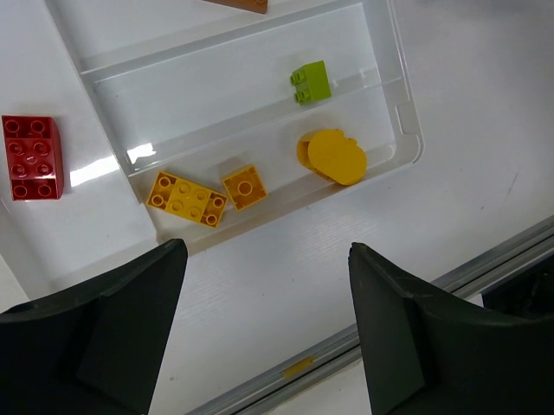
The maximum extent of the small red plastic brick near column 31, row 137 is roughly 6 cm.
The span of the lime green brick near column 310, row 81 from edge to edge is 3 cm.
